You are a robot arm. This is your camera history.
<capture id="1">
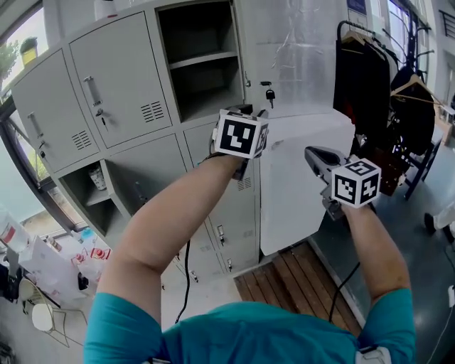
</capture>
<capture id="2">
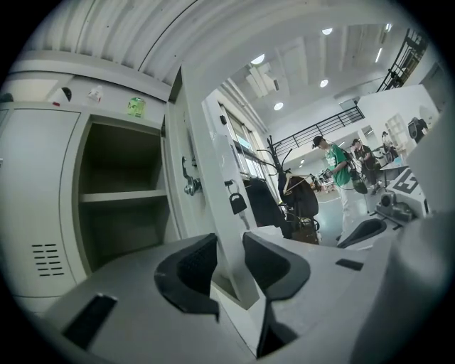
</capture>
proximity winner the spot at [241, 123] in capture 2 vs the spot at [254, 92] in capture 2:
The spot at [254, 92] in capture 2.
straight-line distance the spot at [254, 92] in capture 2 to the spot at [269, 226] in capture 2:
4.89 m.
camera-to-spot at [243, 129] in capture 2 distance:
4.64 m.
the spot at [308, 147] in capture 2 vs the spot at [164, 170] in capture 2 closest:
The spot at [164, 170] in capture 2.
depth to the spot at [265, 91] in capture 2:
3.57 m.
